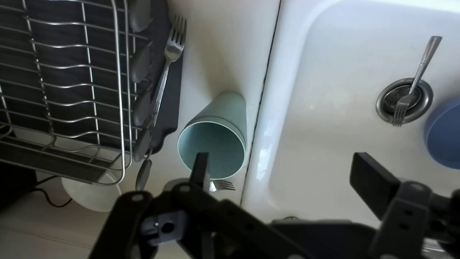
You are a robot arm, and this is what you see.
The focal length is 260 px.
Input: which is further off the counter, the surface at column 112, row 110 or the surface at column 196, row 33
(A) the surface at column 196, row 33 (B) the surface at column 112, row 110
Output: (B) the surface at column 112, row 110
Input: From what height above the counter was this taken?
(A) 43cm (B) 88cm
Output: (A) 43cm
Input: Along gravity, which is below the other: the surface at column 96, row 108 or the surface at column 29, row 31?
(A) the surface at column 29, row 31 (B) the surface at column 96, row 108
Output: (B) the surface at column 96, row 108
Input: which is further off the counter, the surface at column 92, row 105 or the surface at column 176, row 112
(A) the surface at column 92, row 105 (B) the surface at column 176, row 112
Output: (A) the surface at column 92, row 105
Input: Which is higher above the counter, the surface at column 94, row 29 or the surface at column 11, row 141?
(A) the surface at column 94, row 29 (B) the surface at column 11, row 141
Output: (B) the surface at column 11, row 141
